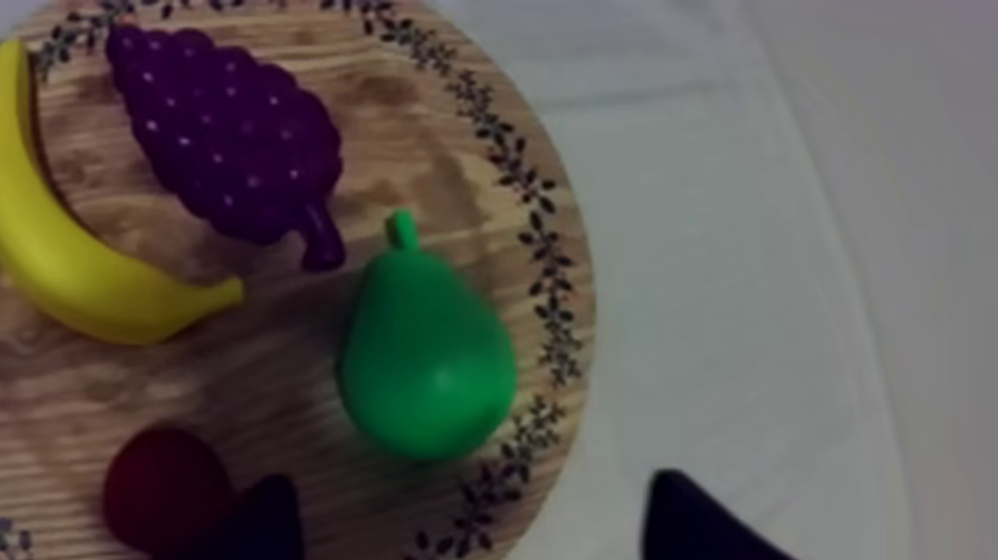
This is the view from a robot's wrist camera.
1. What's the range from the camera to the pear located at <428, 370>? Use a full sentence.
The estimated depth of the pear located at <428, 370> from the camera is 22.6 centimetres.
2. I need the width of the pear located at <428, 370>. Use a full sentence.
For the pear located at <428, 370>, the width is 6.1 centimetres.
